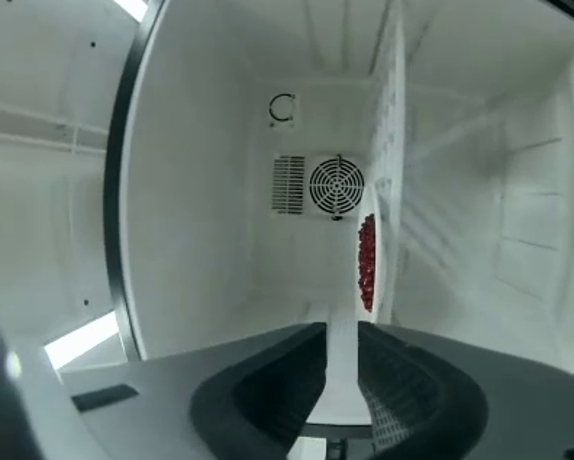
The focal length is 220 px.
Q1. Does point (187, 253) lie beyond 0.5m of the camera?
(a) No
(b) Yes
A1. a

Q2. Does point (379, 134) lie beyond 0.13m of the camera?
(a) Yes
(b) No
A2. a

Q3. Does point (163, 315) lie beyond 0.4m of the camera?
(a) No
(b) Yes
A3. a

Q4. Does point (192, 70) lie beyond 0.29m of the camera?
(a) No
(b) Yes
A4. a

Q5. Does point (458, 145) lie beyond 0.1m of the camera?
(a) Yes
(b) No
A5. a

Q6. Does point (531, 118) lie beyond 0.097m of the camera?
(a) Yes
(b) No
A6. a

